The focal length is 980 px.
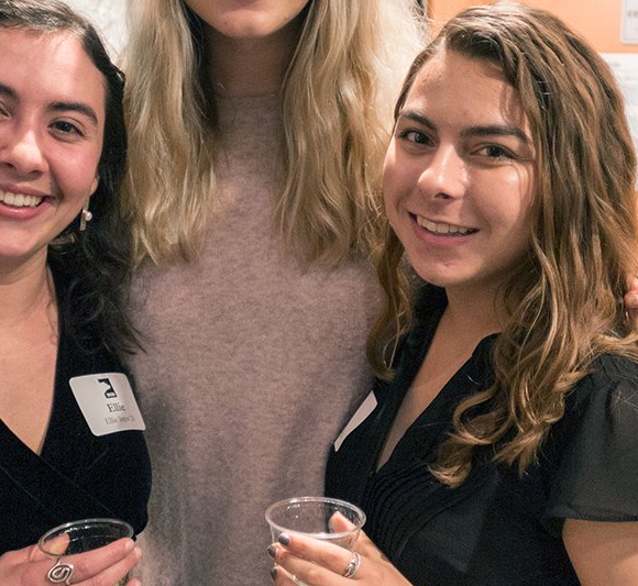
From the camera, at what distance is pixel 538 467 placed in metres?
1.10

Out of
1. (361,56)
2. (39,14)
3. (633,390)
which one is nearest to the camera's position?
(633,390)

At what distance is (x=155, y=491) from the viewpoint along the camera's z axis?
1560 millimetres

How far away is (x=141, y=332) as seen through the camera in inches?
58.5

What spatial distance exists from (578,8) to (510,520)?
2.10 metres

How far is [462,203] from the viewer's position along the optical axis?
1.16 m

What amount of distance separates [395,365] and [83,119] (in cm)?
56

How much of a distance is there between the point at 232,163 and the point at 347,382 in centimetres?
39

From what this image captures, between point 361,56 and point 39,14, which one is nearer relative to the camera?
point 39,14

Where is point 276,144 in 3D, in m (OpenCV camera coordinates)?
(-0.07, -0.24, 1.54)

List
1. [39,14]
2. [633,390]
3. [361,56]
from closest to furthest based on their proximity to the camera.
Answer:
[633,390] → [39,14] → [361,56]

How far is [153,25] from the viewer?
1.53 metres

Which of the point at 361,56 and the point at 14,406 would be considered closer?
the point at 14,406

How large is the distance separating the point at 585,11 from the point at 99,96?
1.91 meters

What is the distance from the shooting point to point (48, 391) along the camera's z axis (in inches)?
51.6

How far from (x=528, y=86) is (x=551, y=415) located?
37 centimetres

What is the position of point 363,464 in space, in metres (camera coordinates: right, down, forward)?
(0.06, 0.23, 1.31)

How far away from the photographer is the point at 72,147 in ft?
4.22

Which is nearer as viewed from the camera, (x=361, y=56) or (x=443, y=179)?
(x=443, y=179)

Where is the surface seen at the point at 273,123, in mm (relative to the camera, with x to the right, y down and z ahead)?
(-73, -269, 1546)

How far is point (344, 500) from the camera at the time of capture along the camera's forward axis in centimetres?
130

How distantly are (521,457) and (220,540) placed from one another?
1.93ft

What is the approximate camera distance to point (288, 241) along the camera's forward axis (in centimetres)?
148
